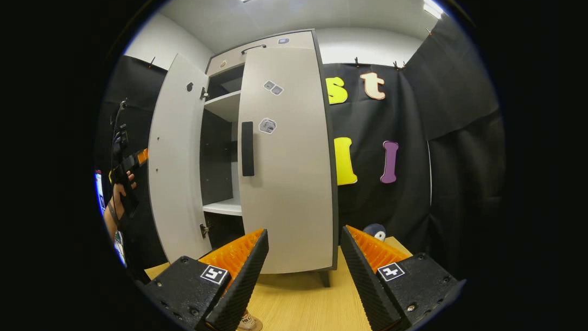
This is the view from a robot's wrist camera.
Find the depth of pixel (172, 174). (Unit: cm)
Close to 43.7 cm.

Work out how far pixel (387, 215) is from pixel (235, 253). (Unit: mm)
Estimated: 998 mm.

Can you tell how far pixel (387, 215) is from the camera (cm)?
83.3 cm or so.

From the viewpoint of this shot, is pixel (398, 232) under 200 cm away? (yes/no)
Yes.

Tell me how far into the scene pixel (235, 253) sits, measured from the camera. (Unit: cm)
Roughly 9.8 cm.

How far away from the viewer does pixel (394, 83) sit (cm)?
Around 84.5 cm.

